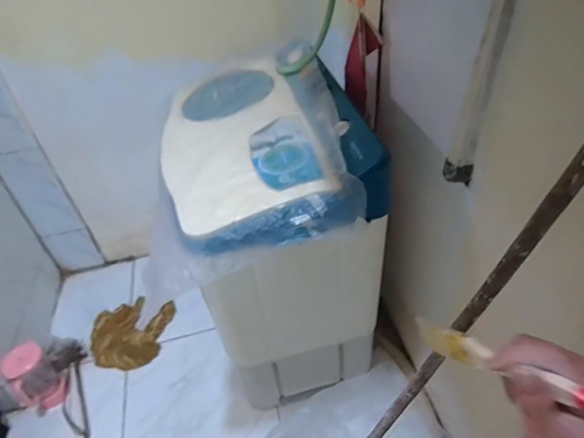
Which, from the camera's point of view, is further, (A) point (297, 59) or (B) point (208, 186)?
(A) point (297, 59)

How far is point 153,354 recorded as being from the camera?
1.641 meters

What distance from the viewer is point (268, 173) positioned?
3.102 feet

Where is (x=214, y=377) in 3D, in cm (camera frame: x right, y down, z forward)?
(-27.0, 55.7, 154.2)

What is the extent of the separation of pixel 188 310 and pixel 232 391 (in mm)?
411

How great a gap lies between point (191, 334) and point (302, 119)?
38.62 inches

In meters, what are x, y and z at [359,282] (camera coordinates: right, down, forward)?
(0.180, 0.169, 1.139)

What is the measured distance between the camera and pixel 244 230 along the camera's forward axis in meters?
0.865

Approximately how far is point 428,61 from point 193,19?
0.947m

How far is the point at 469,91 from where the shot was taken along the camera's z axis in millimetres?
785

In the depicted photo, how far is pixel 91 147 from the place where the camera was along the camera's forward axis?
170.6 centimetres

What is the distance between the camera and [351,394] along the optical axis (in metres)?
1.345

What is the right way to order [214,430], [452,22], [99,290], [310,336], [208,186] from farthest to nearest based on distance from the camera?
[99,290]
[214,430]
[310,336]
[208,186]
[452,22]

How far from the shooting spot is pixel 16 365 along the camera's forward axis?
4.624 ft

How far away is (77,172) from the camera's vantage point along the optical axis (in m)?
1.730

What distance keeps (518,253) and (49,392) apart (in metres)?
1.608

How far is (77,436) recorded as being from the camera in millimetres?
1446

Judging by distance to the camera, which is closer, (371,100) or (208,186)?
(208,186)

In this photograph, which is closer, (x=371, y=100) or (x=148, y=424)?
(x=371, y=100)

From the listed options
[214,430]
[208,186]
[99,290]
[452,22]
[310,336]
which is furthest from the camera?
[99,290]

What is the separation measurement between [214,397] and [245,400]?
125 millimetres

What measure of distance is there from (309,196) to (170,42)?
3.402 feet

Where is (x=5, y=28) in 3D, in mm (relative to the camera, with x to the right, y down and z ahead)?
(-886, -591, 1396)
